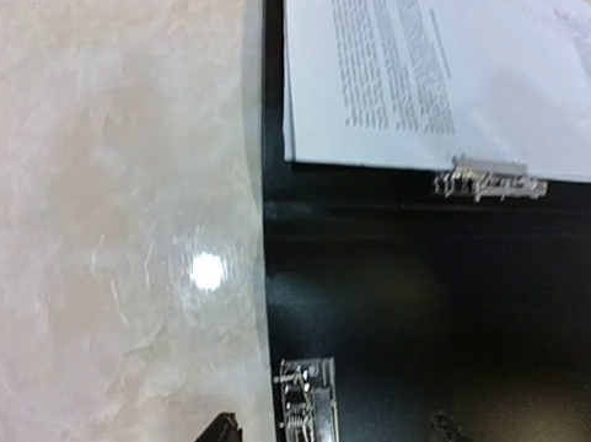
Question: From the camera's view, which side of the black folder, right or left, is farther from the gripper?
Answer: Right.

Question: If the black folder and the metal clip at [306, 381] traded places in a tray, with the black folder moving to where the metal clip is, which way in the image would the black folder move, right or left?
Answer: Left.

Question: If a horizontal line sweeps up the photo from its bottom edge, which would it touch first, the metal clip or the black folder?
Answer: The metal clip.

